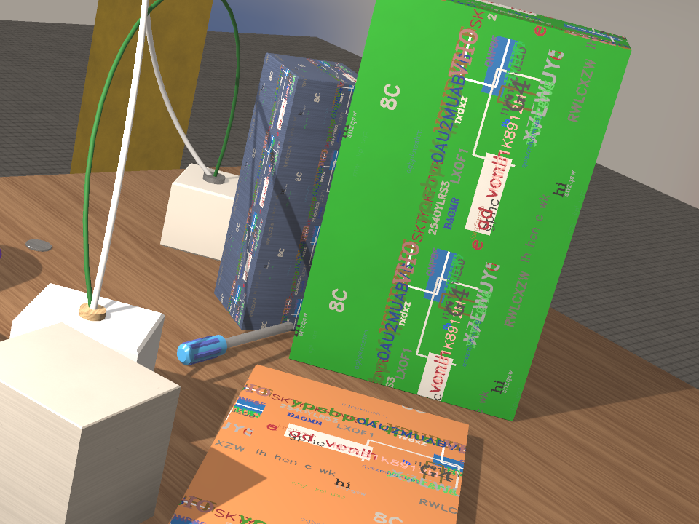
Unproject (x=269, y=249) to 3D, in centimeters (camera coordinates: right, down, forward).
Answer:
(-6.5, -1.0, 101.6)

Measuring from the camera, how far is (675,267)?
15.446 ft

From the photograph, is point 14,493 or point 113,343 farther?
point 113,343

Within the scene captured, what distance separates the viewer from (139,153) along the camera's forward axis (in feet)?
11.071

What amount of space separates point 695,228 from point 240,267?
4.538 meters

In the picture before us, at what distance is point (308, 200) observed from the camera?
39.85 inches

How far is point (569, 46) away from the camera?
89.7 cm

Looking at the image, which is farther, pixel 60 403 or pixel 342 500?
pixel 342 500

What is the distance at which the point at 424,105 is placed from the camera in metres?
0.926

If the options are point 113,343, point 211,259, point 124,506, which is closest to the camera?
point 124,506

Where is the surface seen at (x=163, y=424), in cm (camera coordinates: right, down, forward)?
(-10.8, 9.5, 72.8)

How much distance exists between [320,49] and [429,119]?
6095 millimetres

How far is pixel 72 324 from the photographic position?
2.617ft

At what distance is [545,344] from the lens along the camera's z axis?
3.832ft

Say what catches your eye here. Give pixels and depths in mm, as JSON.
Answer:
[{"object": "box", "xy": [456, 198], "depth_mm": 945}, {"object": "coin", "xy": [38, 245], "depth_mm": 1097}]

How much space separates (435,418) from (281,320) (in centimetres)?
18.0

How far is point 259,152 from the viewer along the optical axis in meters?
1.021

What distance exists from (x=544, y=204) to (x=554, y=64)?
105 mm
